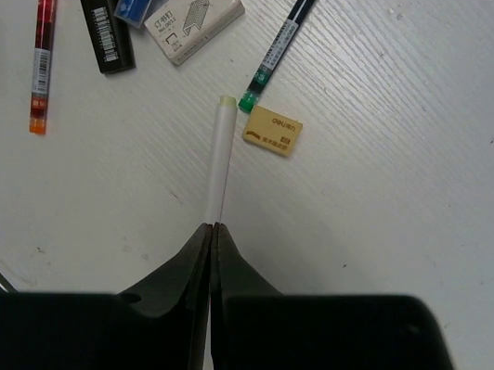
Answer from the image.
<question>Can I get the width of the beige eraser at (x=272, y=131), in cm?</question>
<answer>2.2</answer>
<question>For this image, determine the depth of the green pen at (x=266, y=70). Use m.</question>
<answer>0.221</answer>
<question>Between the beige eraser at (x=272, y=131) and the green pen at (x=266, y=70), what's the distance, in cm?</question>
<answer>3.7</answer>
